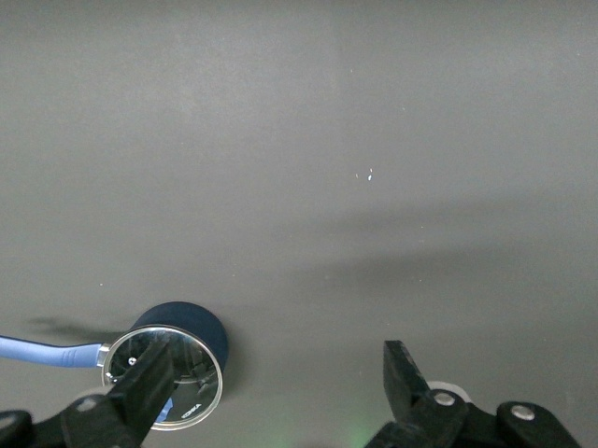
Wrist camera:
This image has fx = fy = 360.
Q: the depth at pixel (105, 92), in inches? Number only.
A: 19.3
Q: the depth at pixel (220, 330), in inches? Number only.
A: 22.5
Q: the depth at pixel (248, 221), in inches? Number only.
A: 21.3
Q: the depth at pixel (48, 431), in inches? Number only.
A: 4.0
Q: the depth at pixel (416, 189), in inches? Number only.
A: 20.9
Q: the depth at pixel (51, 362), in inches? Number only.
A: 20.6
